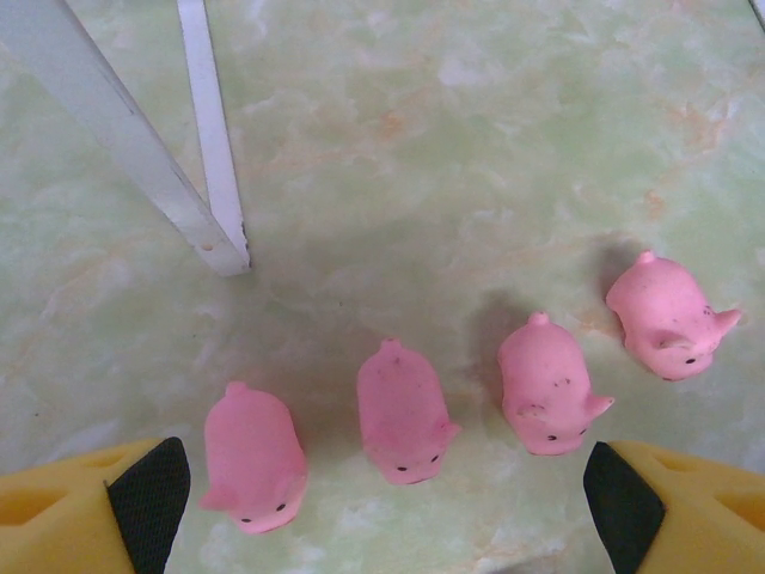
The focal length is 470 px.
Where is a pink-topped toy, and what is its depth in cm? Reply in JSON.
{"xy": [673, 329], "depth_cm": 16.7}
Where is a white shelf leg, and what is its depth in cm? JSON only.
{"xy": [41, 30], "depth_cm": 7.1}
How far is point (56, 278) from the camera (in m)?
0.183
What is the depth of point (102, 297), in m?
0.182
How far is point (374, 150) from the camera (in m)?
0.206
